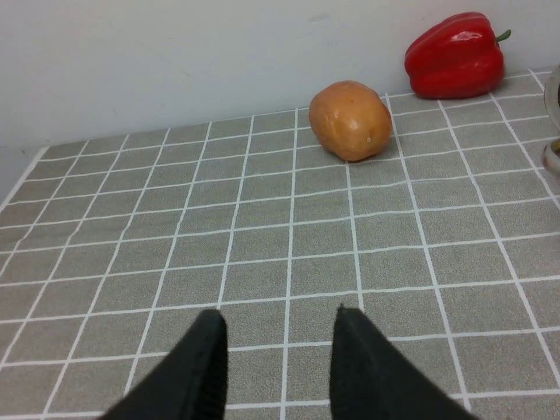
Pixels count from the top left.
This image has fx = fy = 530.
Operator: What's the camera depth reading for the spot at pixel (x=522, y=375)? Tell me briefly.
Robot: Measured from the camera, the spot at pixel (x=522, y=375) is 24 centimetres away.
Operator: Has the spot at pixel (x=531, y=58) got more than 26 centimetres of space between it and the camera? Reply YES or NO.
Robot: YES.
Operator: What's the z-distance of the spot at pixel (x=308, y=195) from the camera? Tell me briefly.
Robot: The camera is separated from the spot at pixel (x=308, y=195) by 38 centimetres.
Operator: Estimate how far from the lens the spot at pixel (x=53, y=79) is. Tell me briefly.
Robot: The z-distance from the camera to the spot at pixel (x=53, y=79) is 47 centimetres.
